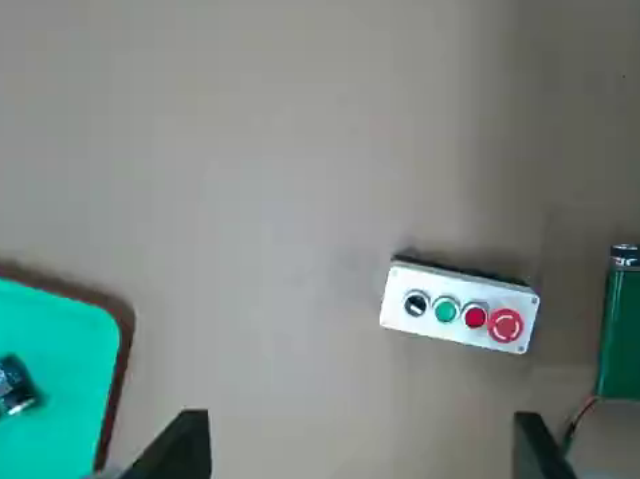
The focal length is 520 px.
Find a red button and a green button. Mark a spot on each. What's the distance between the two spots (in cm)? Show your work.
Red button: pixel (505, 324), depth ≈ 56.0 cm
Green button: pixel (446, 310), depth ≈ 56.9 cm
Gap across the image ≈ 6.4 cm
Depth gap = 56.9 − 56.0 = 0.9 cm
Total distance = √(gap across the image² + depth gap²) = √(6.4² + 0.9²) = 6.5 cm
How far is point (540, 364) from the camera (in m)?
0.661
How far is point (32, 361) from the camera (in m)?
0.664
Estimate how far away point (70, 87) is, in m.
0.605
